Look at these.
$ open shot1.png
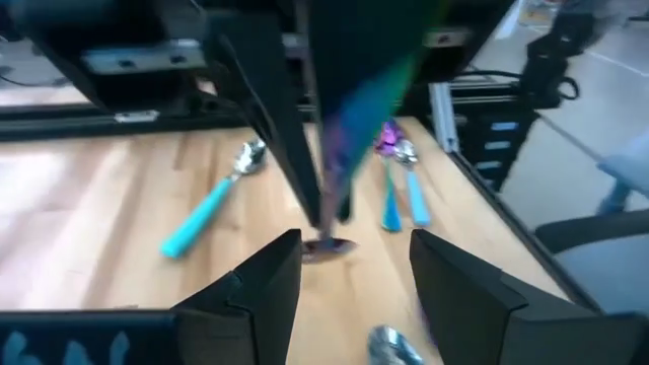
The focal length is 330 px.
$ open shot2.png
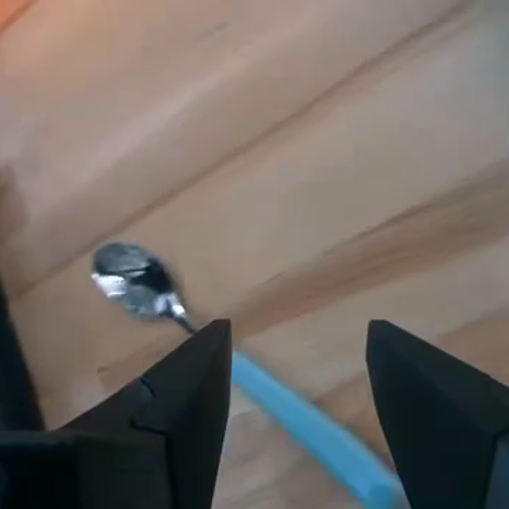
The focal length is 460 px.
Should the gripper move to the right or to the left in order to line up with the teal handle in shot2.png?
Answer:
right
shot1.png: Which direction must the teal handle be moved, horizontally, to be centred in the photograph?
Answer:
right
